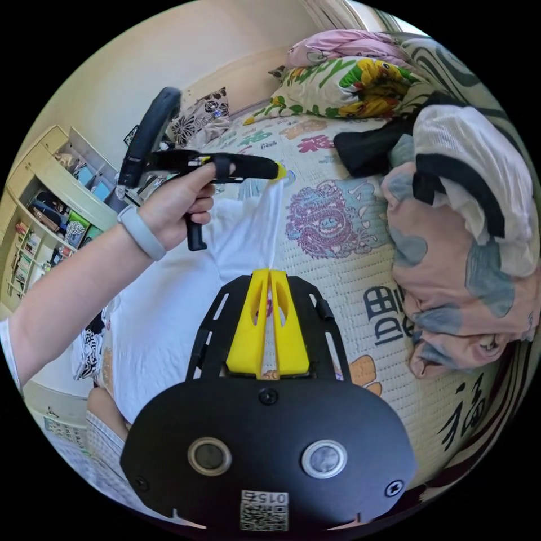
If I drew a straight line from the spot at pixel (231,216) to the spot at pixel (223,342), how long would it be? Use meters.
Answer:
0.296 meters
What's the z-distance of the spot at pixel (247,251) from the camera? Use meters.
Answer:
Depth: 0.261 meters.
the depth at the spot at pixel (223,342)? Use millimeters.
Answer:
Close to 67 millimeters.
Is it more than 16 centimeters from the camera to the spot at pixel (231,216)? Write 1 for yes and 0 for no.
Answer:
1
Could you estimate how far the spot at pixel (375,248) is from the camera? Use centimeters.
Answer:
Its depth is about 18.7 centimeters.
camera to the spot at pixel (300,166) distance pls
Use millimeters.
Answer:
316 millimeters or so.
